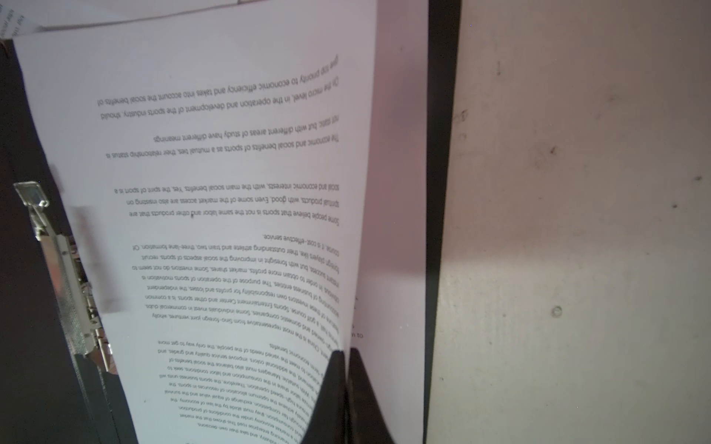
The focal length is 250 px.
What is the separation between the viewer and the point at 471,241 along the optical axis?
0.400 feet

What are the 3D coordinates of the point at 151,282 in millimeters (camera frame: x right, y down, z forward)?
(-122, 37, 159)

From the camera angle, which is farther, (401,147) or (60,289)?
(60,289)

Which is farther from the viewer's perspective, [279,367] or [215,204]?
[279,367]

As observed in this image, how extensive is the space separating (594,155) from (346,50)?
114 mm

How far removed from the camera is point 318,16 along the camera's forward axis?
0.355ft

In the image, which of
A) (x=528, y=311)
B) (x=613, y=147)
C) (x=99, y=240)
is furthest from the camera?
(x=99, y=240)

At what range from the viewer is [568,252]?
0.116 meters

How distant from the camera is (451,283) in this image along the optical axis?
0.129 m

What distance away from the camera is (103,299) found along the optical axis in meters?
0.169

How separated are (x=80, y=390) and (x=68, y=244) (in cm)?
13.6

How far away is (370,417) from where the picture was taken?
6.2cm

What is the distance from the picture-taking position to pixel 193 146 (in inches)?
5.19

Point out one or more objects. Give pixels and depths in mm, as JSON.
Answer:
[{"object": "sheet", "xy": [230, 173], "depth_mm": 132}]

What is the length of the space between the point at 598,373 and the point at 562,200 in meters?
0.088

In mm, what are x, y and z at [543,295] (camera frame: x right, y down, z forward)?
(99, 34, 122)

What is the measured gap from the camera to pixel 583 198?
110mm

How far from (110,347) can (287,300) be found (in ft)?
0.477
